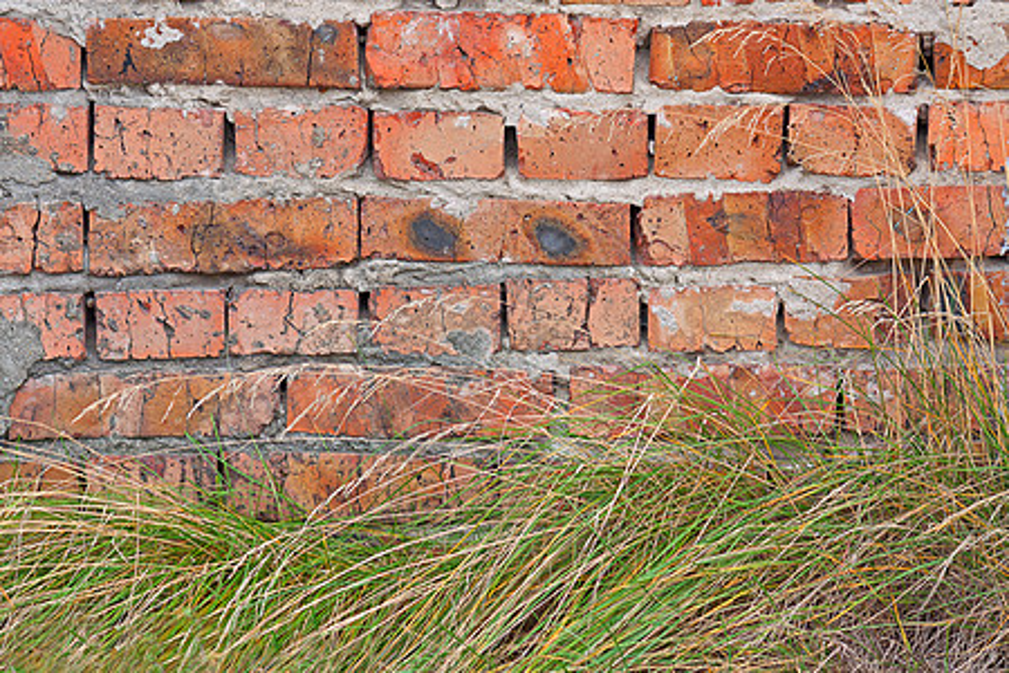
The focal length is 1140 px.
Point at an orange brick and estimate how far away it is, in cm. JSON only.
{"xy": [501, 52], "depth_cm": 106.2}
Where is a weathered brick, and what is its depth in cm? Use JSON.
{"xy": [144, 404], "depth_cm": 107.4}
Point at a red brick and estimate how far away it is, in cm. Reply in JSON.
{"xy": [223, 52], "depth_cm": 105.7}
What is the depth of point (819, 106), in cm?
107.0
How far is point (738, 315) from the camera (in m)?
1.083
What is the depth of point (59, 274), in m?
1.068
